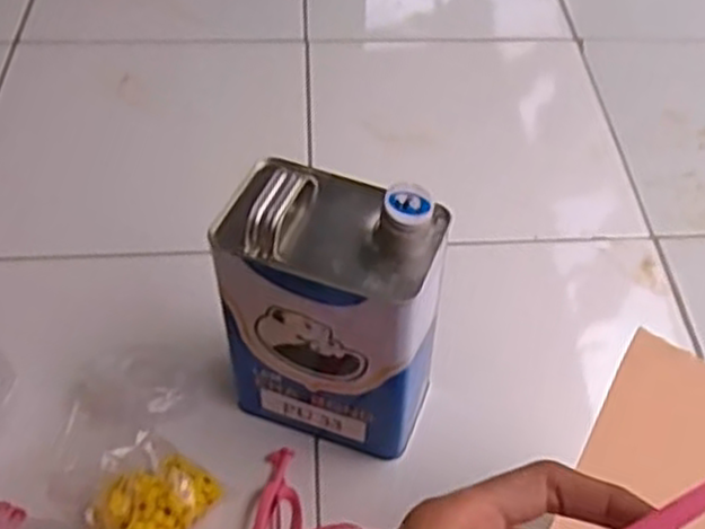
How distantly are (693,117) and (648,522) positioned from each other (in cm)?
93.5

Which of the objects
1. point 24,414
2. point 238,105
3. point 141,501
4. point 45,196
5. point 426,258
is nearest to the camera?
point 426,258

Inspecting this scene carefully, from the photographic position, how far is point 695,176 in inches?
39.31

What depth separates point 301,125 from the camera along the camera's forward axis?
3.441ft

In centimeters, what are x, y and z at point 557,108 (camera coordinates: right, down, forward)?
(26.8, -20.3, 106.4)

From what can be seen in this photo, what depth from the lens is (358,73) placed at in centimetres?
111.0

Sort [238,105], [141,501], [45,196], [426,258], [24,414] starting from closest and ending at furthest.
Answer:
[426,258] < [141,501] < [24,414] < [45,196] < [238,105]

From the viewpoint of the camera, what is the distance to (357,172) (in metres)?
1.016

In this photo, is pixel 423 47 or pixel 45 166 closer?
pixel 45 166

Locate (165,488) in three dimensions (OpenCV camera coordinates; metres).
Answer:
(-0.152, 0.184, 0.710)

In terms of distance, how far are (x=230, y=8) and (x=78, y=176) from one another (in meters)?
0.359

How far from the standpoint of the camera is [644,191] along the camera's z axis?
98.0cm

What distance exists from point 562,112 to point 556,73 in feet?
0.258

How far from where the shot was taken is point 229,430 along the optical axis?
2.543 feet

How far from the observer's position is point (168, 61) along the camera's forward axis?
112.9cm

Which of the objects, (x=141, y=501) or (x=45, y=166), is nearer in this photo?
(x=141, y=501)

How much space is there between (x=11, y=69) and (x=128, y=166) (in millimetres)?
246

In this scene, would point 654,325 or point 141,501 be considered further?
point 654,325

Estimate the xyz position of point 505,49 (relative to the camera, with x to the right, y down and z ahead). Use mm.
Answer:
(217, -304, 1154)

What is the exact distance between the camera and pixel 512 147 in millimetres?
1029

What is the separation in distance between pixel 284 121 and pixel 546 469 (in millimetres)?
837

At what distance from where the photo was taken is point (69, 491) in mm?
660

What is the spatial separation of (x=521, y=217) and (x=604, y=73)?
0.958 feet
